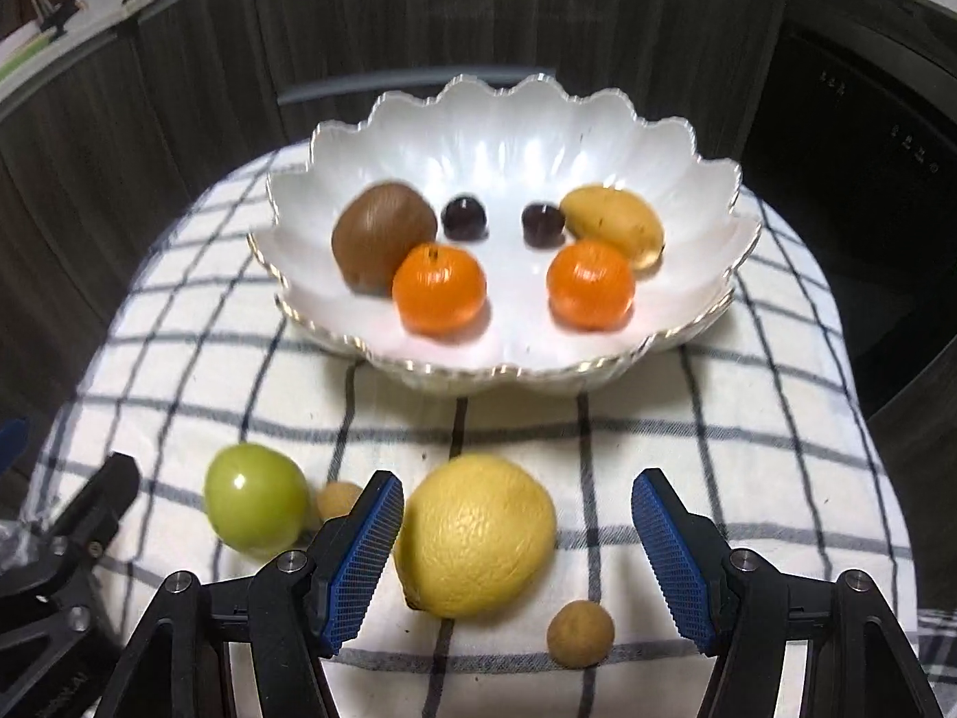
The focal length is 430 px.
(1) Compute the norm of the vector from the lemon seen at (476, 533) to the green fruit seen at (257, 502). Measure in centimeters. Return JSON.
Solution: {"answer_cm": 8.7}
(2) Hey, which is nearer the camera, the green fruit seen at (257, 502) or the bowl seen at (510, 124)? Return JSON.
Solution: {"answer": "green fruit"}
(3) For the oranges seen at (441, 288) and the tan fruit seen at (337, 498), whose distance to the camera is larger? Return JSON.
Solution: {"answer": "oranges"}
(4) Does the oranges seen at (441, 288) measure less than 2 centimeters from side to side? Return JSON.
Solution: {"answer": false}
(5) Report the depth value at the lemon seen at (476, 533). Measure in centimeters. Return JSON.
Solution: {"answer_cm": 12.5}
